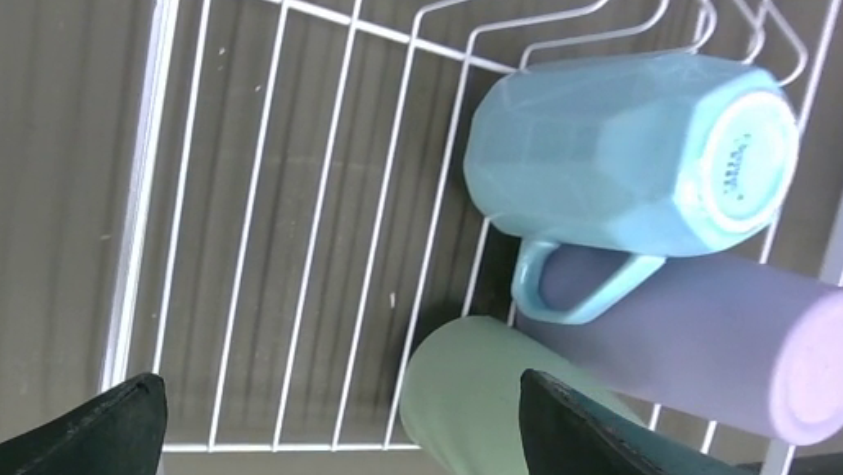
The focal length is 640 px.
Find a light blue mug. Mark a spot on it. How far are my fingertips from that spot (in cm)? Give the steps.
Where the fingertips would meet: at (339, 386), depth ≈ 14.9 cm
Light blue mug: at (649, 156), depth ≈ 21.5 cm
Ahead = object depth - fingertip depth = 21.5 - 14.9 = 6.6 cm
Right of the fingertips ≈ 10.5 cm
Down from the fingertips ≈ -6.9 cm
Total distance = sqrt(ahead^2 + right^2 + down^2) = sqrt(6.6^2 + 10.5^2 + (-6.9)^2) = 14.2 cm
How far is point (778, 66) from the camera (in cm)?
39.8
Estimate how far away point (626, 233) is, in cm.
23.6
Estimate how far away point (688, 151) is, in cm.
20.8
